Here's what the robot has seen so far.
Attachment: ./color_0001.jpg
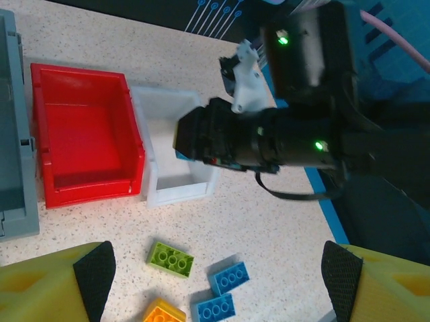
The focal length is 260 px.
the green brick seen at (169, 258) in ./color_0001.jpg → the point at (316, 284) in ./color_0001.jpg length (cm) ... 33.6
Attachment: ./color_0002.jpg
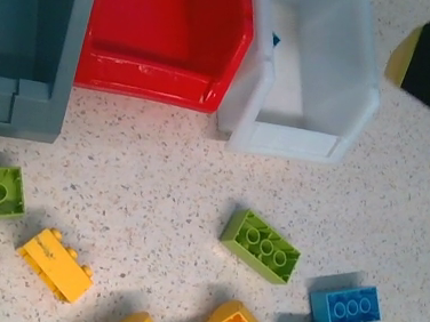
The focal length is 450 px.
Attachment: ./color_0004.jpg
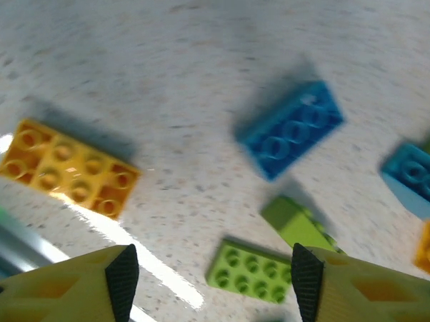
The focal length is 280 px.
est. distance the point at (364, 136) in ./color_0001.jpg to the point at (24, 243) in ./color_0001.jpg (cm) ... 37.7
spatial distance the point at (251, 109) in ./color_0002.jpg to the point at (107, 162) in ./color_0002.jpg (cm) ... 11.5
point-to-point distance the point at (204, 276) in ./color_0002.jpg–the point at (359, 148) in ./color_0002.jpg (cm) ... 23.2
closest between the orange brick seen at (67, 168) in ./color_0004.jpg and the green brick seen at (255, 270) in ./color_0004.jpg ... orange brick
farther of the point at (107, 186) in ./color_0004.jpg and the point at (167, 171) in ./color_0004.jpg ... point at (167, 171) in ./color_0004.jpg
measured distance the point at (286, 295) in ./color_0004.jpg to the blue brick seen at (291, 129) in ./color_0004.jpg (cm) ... 13.6
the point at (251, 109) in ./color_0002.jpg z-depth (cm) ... 34.5
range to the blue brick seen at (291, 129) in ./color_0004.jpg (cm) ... 16.9
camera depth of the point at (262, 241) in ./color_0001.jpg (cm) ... 50.8
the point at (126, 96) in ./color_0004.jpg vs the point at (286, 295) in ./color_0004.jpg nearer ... point at (126, 96) in ./color_0004.jpg
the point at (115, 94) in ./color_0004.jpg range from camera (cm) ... 15.7
